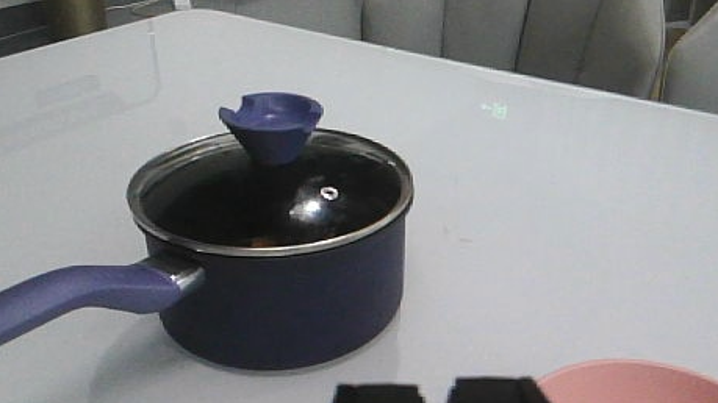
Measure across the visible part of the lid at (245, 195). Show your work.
Real span ~ 16.8 cm
Edges: (129, 201), (412, 187)
Span in pixels = sqrt((412 - 129)**2 + (201 - 187)**2) = 283 px
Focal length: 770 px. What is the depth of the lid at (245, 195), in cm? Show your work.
Depth = focal length * real span / span in pixels = 770 * 16.8 / 283 = 45.7 cm
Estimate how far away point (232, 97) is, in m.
0.86
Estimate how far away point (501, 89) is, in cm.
91.1
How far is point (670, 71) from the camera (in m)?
1.04
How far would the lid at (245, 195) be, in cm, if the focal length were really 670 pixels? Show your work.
Depth = focal length * real span / span in pixels = 670 * 16.8 / 283 = 39.8 cm
